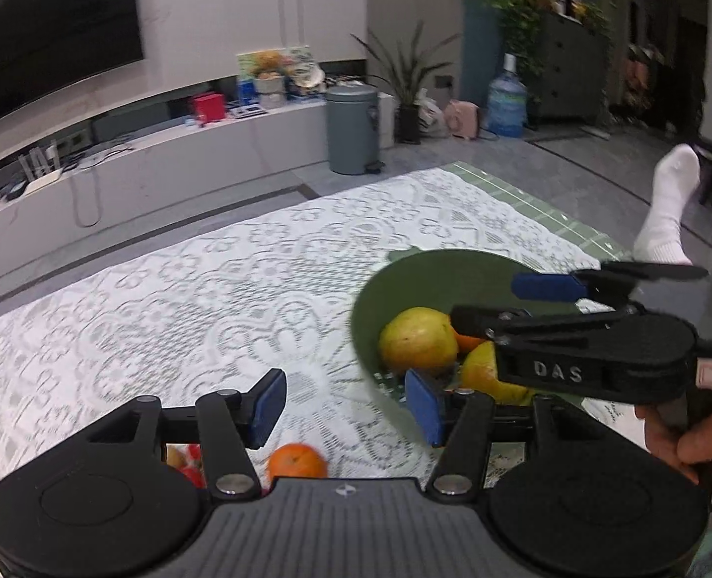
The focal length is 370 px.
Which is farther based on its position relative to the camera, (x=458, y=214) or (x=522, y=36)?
(x=522, y=36)

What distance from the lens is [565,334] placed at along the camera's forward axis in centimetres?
13.5

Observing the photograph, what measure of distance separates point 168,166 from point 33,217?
697 mm

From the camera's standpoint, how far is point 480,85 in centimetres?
228.0

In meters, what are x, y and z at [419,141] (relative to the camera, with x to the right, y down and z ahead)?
(0.378, -0.862, 2.033)

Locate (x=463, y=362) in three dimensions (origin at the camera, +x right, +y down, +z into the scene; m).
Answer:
(0.099, 0.068, 0.326)

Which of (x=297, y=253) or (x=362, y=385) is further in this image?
(x=297, y=253)

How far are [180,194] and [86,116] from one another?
658 millimetres

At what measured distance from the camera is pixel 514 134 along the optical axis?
88.15 inches

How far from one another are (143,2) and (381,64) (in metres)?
1.341

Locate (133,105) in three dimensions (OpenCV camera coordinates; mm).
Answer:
(-1074, -894, 1403)

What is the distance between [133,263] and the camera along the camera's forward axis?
481mm

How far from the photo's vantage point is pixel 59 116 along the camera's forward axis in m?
1.176

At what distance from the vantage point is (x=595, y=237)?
1.688ft

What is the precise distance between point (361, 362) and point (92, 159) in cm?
172.2

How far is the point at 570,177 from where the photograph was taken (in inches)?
69.22

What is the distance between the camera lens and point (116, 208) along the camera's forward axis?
1385 mm

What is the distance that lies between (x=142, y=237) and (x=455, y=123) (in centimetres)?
187.8

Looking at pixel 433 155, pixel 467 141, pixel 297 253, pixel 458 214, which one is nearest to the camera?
pixel 297 253

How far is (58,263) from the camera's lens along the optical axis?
1229mm

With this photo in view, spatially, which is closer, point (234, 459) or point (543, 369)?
point (234, 459)

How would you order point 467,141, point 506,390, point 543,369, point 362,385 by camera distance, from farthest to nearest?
point 467,141
point 362,385
point 506,390
point 543,369

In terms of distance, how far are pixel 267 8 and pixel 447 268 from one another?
1825mm
